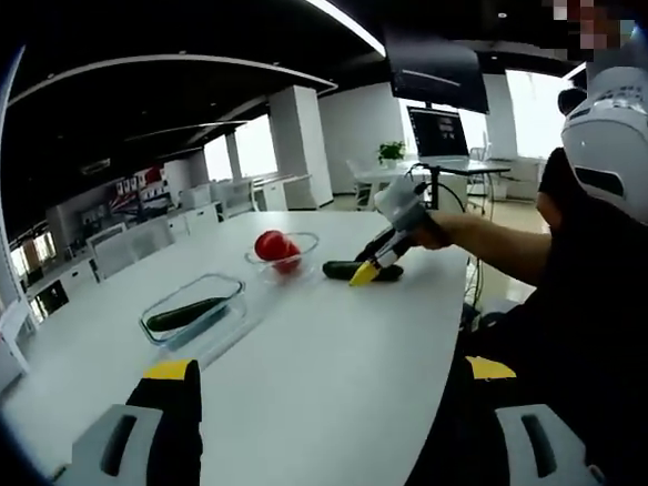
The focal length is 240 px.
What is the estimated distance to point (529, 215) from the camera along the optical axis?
2.52 meters

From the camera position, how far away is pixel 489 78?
2.68m

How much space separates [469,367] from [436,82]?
0.99 meters

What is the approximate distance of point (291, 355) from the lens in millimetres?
286

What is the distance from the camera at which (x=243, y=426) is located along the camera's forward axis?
7.20 inches

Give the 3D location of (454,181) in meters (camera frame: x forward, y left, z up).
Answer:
(2.370, -1.513, 0.726)

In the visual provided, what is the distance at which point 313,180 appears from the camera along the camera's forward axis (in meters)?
4.27

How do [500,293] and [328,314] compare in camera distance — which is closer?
[328,314]

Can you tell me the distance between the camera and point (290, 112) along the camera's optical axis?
382.9 centimetres

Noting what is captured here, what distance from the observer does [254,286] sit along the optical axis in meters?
0.48

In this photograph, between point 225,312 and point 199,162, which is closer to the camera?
point 225,312

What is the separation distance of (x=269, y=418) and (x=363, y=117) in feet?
16.50

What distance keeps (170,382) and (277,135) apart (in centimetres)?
475.6

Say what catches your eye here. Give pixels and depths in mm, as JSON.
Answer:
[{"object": "monitor", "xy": [437, 131], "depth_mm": 822}, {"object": "loose cucumber", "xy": [343, 272], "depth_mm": 446}, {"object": "bowl", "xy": [256, 262], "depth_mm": 461}]

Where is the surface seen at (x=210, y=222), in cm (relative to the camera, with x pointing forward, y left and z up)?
(242.9, 128.4, 23.6)

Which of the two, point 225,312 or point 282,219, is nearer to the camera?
point 225,312

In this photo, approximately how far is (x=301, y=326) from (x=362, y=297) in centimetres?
11.5

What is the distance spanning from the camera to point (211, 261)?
26.46 inches
